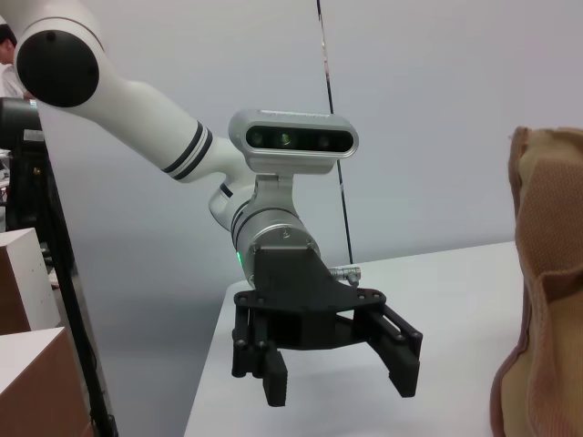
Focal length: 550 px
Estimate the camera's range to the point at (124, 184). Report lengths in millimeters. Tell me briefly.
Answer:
796 millimetres or so.
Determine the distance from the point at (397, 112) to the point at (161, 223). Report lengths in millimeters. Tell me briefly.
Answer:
Estimated: 377 millimetres.
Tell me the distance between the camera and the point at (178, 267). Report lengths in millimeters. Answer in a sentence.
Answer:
It's roughly 832 millimetres from the lens.
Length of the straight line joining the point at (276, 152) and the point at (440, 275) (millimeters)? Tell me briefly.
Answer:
approx 412 millimetres
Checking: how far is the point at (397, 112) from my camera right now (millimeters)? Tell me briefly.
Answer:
Maybe 777 millimetres.
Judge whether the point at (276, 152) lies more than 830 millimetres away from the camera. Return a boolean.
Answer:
False
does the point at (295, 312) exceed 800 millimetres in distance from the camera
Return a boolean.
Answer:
False
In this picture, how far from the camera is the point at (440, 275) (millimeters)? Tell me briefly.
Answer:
About 758 millimetres from the camera.
